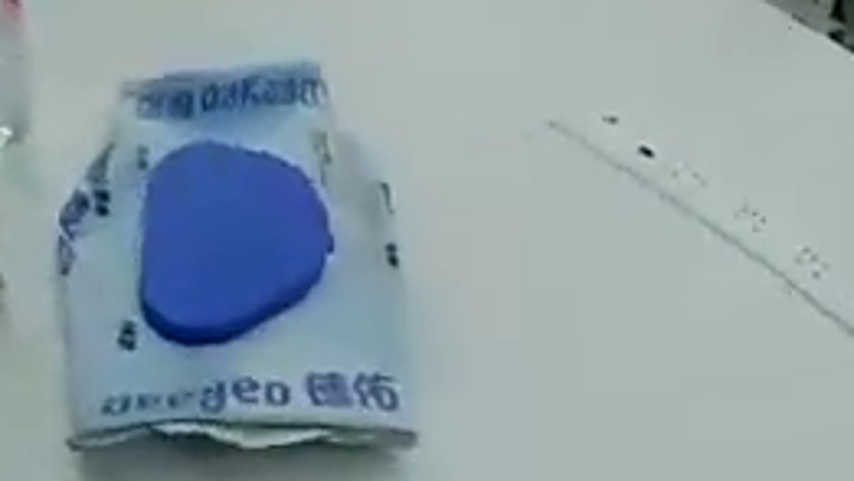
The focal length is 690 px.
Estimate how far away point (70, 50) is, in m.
0.385
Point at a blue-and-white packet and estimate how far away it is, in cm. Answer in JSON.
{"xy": [319, 371], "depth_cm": 21.7}
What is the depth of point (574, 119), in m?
0.394
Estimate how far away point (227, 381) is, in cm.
20.5
